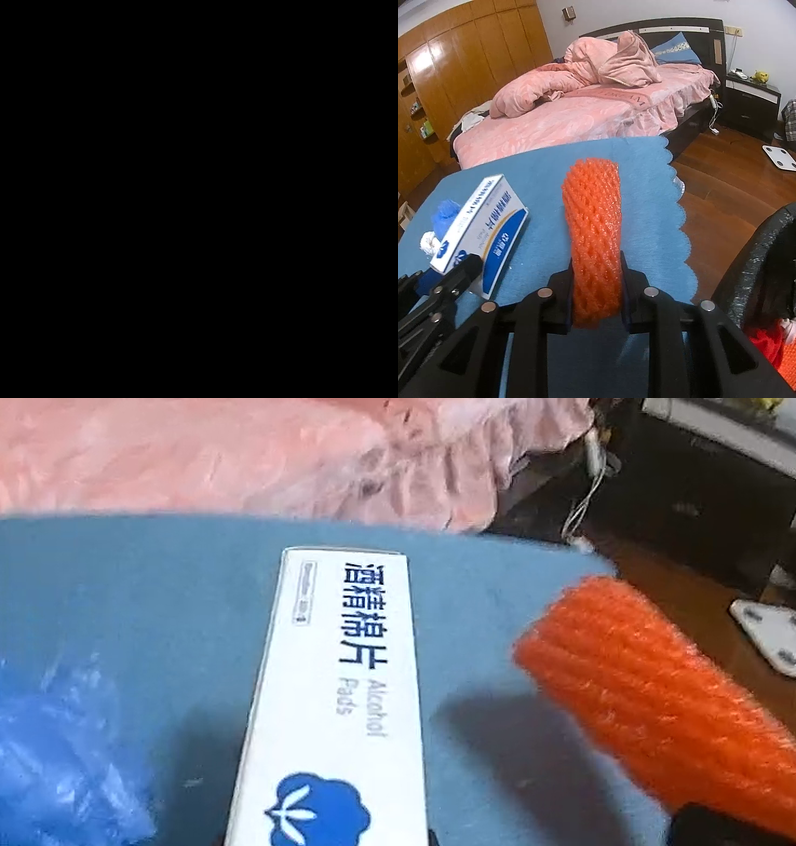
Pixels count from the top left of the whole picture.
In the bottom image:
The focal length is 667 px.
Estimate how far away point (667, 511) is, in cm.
153.4
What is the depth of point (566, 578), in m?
0.337
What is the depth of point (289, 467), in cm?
61.4
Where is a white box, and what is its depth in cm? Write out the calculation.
Location: (337, 774)
Opposite edges: (233, 795), (424, 795)
Size in the image = 424 - 233 = 191 px
True size ≈ 3.0 cm
Depth = focal length × true size / size in the image = 667 × 3.0 / 191 = 10.5 cm
